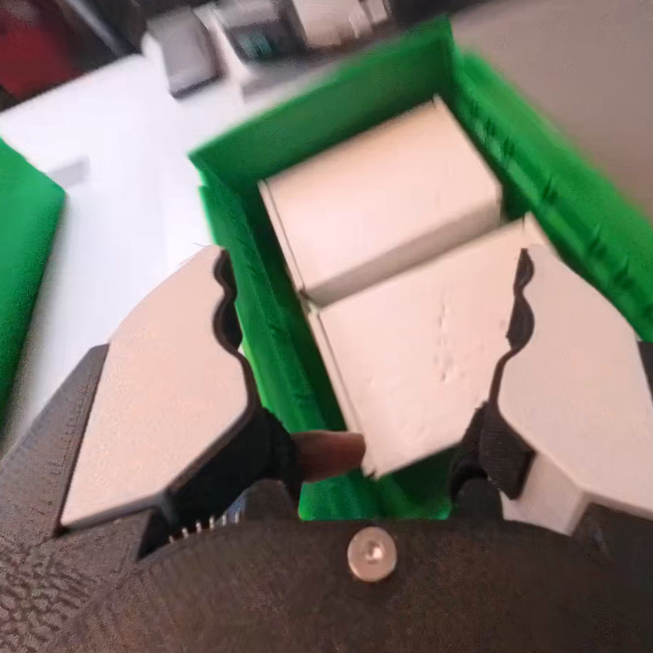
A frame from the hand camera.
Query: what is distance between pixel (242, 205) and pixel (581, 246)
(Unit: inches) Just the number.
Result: 10.0
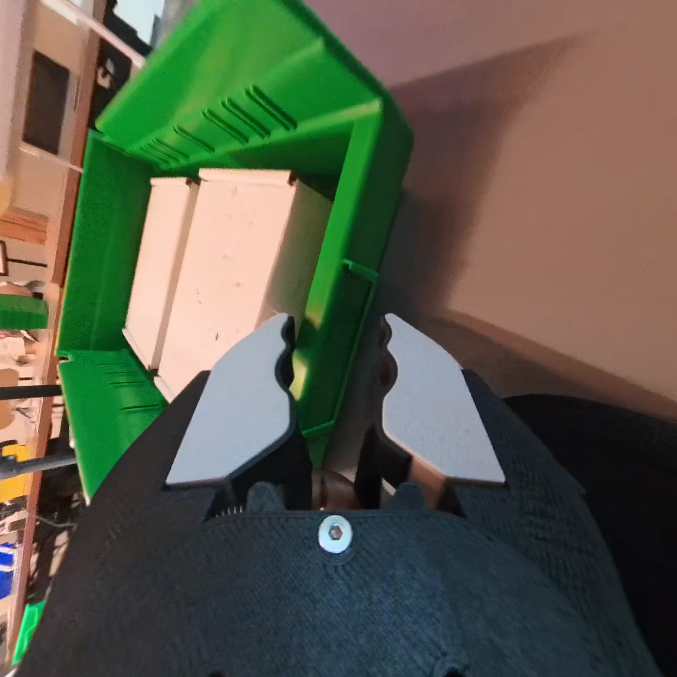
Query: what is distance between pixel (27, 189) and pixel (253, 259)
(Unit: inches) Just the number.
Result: 150.4
